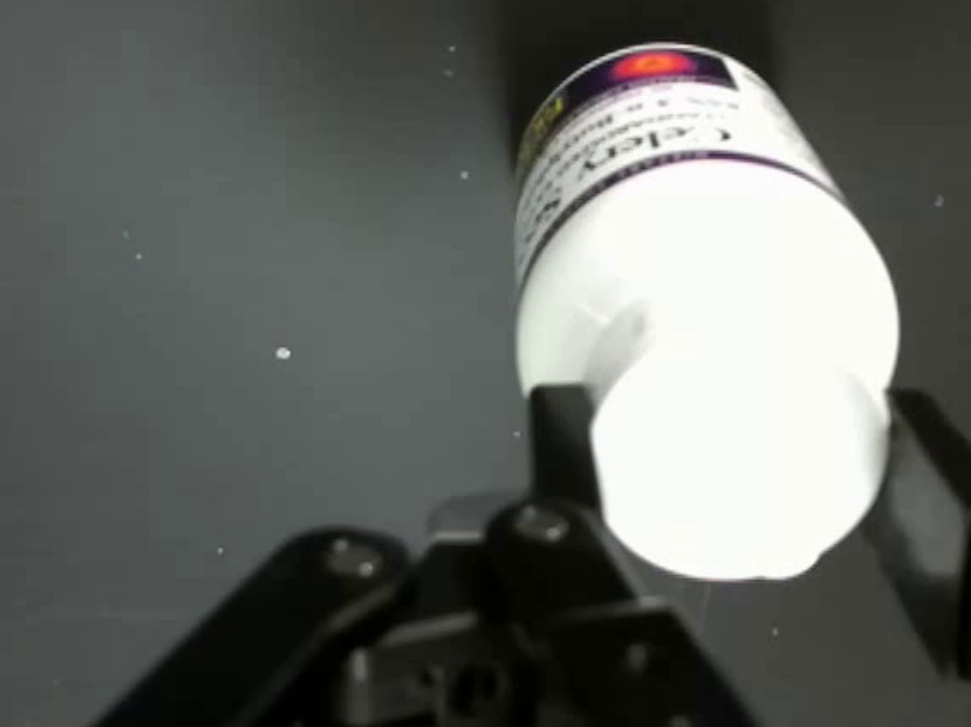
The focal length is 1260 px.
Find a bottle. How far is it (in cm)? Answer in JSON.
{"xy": [706, 286], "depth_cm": 15.8}
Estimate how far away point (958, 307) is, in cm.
28.2
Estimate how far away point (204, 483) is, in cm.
28.3
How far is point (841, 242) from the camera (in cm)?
16.6
